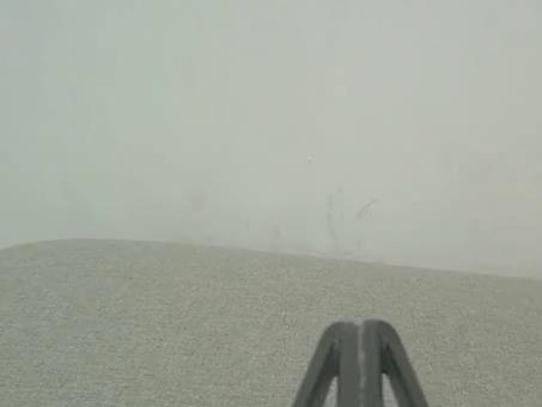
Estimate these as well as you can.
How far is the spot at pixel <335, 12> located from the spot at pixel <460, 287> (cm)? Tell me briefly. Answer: From the spot at pixel <335, 12> to the spot at pixel <460, 287> it is 28.2 cm.
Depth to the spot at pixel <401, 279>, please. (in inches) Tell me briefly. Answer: The spot at pixel <401, 279> appears at a camera distance of 17.4 in.
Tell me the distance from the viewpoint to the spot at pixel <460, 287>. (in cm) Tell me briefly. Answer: Looking through the camera, the spot at pixel <460, 287> is about 42.8 cm away.
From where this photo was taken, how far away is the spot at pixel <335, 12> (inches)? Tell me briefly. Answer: The spot at pixel <335, 12> lies at roughly 21.9 in from the camera.
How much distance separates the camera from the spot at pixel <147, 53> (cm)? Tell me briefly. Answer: The spot at pixel <147, 53> is at a depth of 60.9 cm.
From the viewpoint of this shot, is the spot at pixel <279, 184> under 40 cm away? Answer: No
